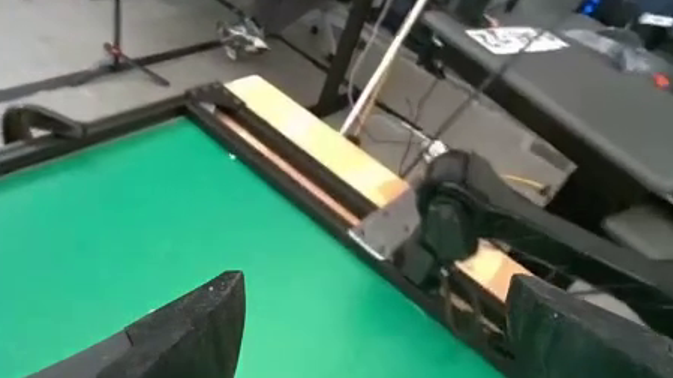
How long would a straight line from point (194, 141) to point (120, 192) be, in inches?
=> 5.1 in
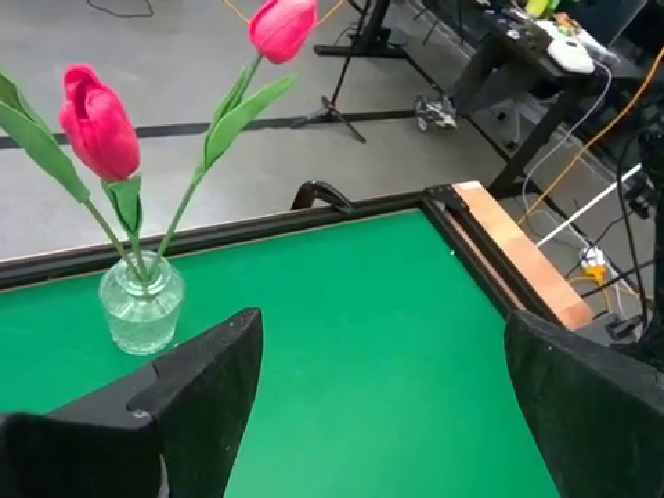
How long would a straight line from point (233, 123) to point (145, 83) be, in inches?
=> 80.1 in
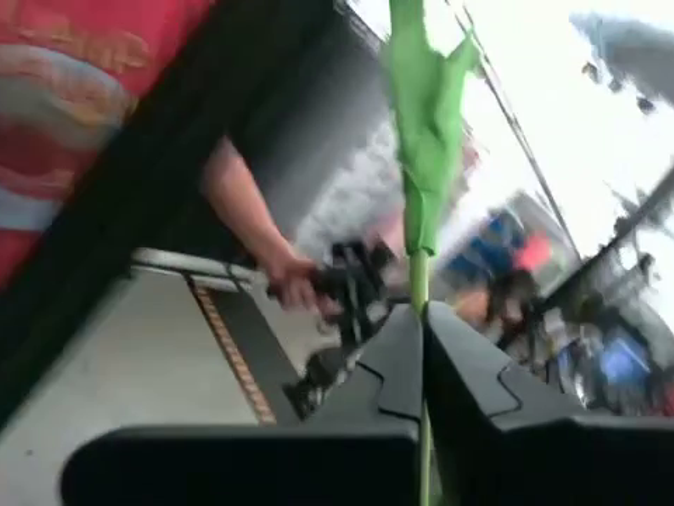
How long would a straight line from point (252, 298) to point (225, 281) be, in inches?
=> 9.6 in
